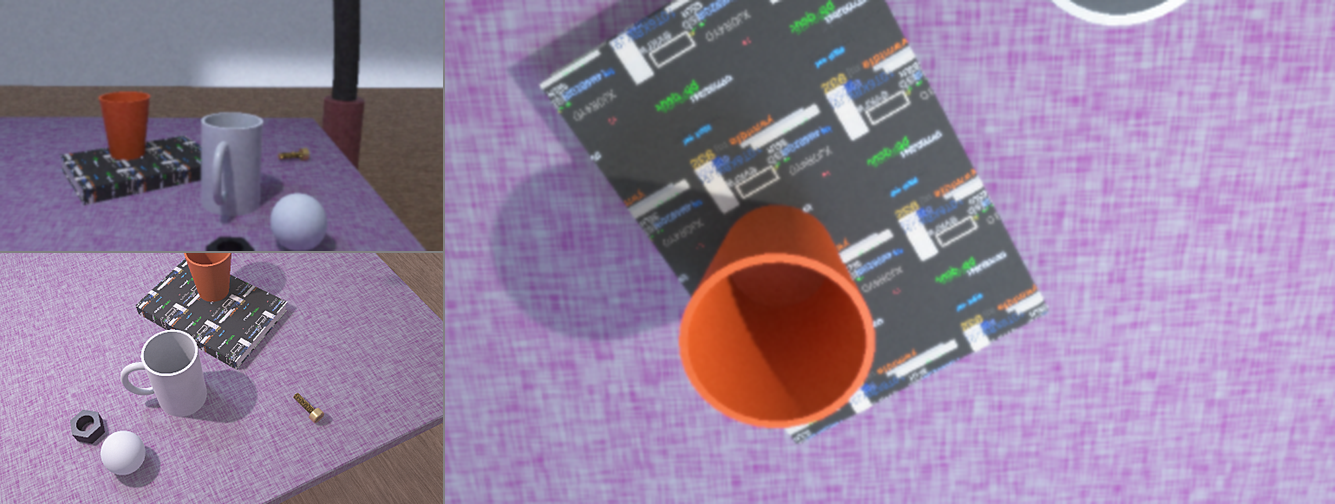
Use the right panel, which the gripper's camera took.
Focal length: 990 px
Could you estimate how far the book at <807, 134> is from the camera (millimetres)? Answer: 410 millimetres.
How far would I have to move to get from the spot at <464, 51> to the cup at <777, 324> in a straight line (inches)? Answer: 7 inches.
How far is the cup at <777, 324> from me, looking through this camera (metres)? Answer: 0.42 metres.
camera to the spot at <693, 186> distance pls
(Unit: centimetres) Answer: 41 centimetres.
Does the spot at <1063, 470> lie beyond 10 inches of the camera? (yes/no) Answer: Yes.
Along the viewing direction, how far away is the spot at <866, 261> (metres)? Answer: 0.43 metres.
